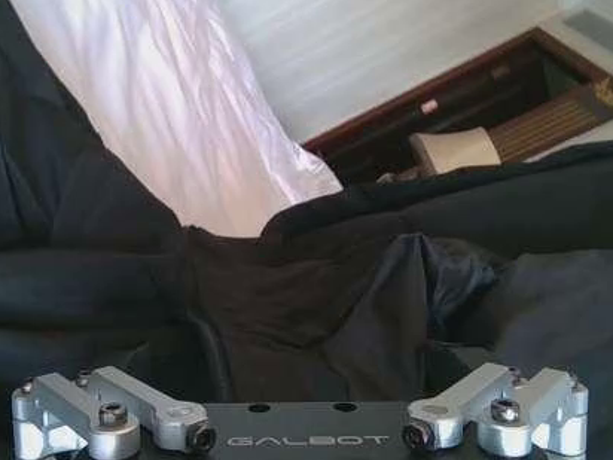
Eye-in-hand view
Say the depth of the surface at (531, 113). (in metres) Leave out the unit.
Answer:
3.23
Compute the norm of the vector from the surface at (247, 179) to the surface at (515, 122). (in metres) Leave out the unit.
Answer:
2.64
Tell me which of the surface at (433, 157) and the surface at (497, 140) sits nearer to the lens.
Answer:
surface at (433, 157)
How much depth separates the surface at (247, 179) from the surface at (411, 63)? (in metres) Leave out the unit.
Answer:
2.98
Say the depth of the surface at (79, 70). (in metres) Leave out the unit.
Answer:
0.52
